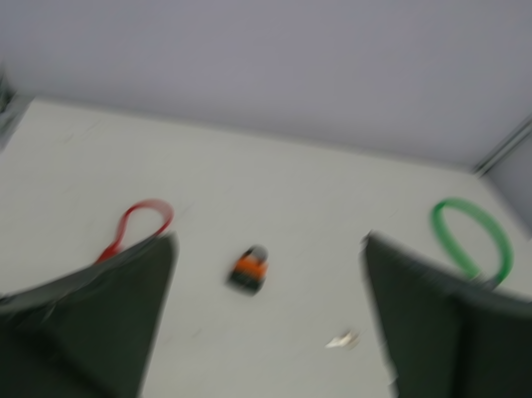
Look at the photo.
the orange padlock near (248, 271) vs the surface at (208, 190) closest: orange padlock near (248, 271)
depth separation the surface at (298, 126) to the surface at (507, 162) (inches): 6.0
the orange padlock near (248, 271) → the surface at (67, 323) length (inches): 15.2
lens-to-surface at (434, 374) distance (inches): 3.3
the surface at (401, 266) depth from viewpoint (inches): 4.1
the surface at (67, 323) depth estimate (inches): 2.9
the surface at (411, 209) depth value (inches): 27.8
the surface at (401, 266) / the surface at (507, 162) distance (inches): 39.8
